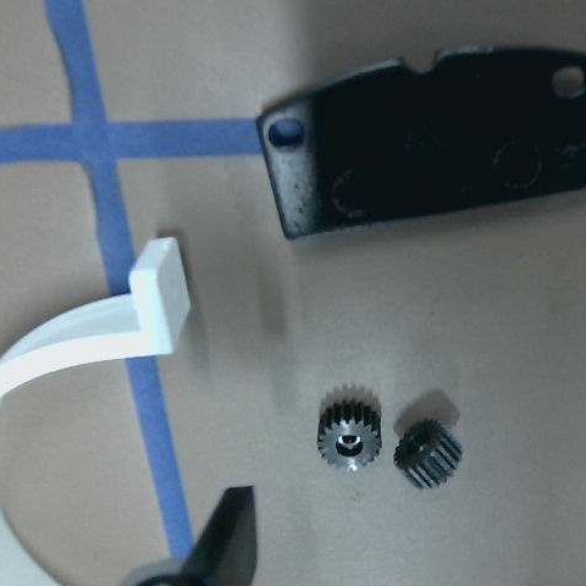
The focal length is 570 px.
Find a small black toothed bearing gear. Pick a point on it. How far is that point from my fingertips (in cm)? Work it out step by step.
Where the fingertips would meet: pixel (420, 498), depth ≈ 16.0 cm
Small black toothed bearing gear: pixel (429, 452), depth ≈ 19.1 cm
Forward = object depth - fingertip depth = 19.1 - 16.0 = 3.1 cm
Right of the fingertips ≈ 0.5 cm
Down from the fingertips ≈ -0.5 cm
Distance = √(forward² + right² + down²) = √(3.1² + 0.5² + (-0.5)²) = 3.2 cm
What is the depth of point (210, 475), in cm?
20.3
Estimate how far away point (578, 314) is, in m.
0.184
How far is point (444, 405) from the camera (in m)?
0.196
